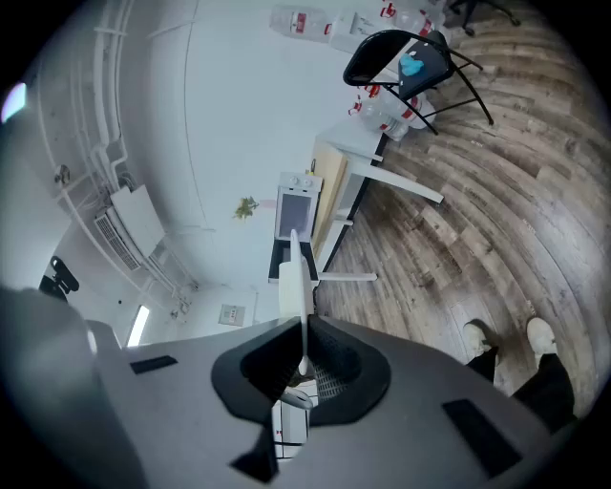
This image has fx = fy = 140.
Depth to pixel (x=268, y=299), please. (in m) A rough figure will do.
It's about 3.31 meters away.
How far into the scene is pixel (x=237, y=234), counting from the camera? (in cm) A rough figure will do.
208 centimeters, roughly.
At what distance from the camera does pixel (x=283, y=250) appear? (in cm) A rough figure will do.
Maybe 83 centimeters.
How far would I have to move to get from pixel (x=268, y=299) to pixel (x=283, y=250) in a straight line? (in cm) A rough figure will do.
Just about 290 centimeters.
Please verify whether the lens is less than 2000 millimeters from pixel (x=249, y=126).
yes
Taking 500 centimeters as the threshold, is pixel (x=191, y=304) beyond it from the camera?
no
